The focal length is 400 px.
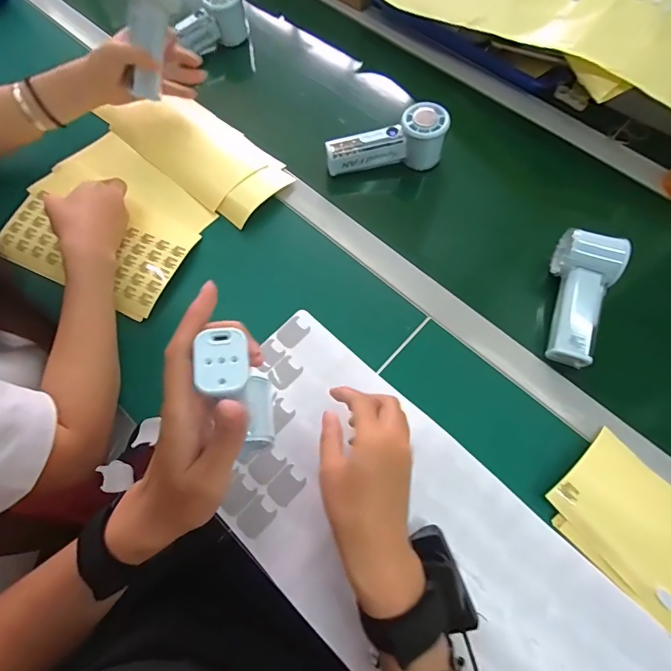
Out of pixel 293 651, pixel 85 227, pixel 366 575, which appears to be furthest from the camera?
pixel 293 651

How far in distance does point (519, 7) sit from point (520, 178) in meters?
0.253

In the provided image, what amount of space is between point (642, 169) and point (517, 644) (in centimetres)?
57.3

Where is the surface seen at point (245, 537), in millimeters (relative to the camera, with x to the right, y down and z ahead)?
(-79, 177, 350)

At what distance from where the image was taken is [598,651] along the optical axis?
327mm

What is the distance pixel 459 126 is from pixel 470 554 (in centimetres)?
68.2

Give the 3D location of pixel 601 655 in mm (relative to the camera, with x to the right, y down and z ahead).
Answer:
(216, 261, 326)

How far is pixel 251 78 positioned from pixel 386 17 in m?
0.244

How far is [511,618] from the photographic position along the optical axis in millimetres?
337

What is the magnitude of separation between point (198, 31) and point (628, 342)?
34.95 inches

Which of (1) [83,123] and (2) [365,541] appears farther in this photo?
(1) [83,123]

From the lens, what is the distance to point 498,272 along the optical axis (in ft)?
2.527

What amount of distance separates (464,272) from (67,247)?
26.28 inches

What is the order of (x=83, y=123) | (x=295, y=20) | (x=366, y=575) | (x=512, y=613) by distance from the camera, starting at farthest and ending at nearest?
(x=295, y=20) → (x=83, y=123) → (x=512, y=613) → (x=366, y=575)

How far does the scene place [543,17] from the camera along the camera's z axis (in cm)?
50.2

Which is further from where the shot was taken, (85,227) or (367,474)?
(85,227)

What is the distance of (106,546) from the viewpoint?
0.845ft

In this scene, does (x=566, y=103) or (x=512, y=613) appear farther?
(x=566, y=103)

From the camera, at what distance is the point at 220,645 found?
0.458 metres

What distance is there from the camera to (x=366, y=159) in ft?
1.700

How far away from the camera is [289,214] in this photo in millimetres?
508

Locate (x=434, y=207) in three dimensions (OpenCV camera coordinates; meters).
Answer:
(0.197, -0.255, 0.798)

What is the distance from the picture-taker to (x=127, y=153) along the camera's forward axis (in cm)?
55.4
